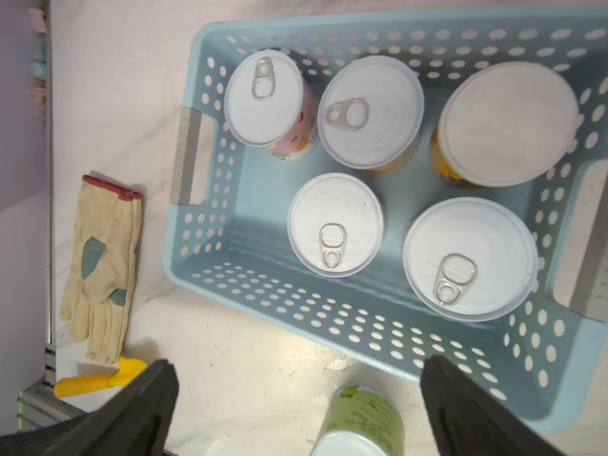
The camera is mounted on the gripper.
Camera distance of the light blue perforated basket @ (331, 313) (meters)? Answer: ~0.226 m
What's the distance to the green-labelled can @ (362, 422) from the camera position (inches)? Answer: ~8.7 in
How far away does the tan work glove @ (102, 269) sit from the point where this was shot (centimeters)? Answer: ~36.8 cm
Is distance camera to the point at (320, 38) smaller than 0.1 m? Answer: no
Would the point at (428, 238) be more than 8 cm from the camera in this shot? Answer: yes
